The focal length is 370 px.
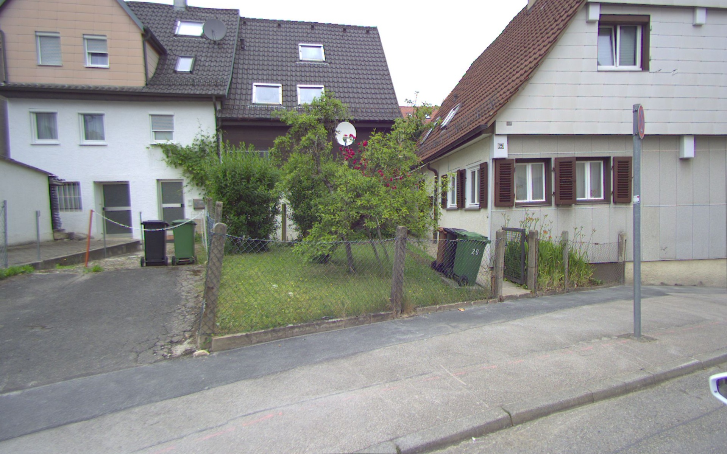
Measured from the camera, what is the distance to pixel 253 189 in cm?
886

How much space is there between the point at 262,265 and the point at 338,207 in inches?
75.8

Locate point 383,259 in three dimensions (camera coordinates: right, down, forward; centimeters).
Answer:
(38, 64, 846)

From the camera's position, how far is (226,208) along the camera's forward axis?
8.61 metres

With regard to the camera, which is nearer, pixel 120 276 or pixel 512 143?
pixel 120 276

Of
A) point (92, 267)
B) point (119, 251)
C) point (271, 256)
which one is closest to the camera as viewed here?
point (92, 267)

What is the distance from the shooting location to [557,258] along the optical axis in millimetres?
7710

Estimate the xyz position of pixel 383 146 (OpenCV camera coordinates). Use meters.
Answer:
(0.29, -1.38, 6.45)

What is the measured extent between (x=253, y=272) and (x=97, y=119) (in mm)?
11682

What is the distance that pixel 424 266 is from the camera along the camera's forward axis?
25.9 ft

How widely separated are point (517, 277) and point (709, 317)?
2895mm

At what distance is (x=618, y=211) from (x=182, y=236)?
32.6ft

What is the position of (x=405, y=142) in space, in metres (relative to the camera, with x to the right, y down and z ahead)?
(0.68, -1.47, 6.53)

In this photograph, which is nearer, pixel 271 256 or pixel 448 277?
pixel 448 277

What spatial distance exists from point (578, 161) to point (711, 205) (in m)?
3.33

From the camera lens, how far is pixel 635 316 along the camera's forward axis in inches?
229

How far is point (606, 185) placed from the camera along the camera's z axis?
8763mm

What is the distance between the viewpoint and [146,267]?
6750 millimetres

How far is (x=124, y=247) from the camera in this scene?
10.9 m

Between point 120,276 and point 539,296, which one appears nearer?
point 120,276

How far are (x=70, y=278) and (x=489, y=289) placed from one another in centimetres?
683

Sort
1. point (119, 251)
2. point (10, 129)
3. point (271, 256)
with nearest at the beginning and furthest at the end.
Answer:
point (271, 256)
point (119, 251)
point (10, 129)

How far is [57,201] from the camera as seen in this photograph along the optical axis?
13536 mm
